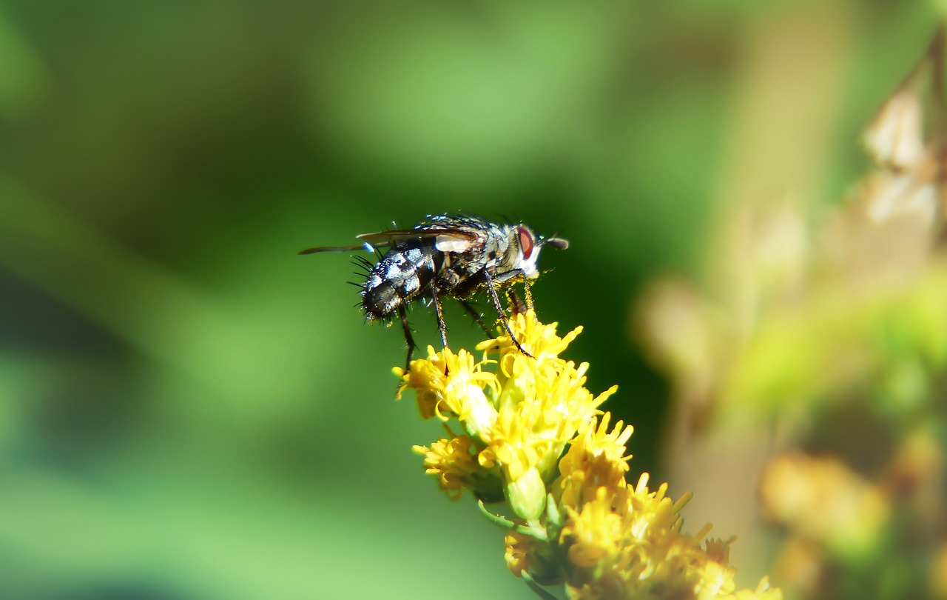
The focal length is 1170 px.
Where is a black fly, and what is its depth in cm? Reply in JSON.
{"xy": [447, 268], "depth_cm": 5.3}
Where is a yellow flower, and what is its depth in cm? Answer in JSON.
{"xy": [506, 410], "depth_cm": 4.3}
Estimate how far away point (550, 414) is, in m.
0.043
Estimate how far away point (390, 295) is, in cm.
5.2
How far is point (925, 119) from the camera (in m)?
0.063
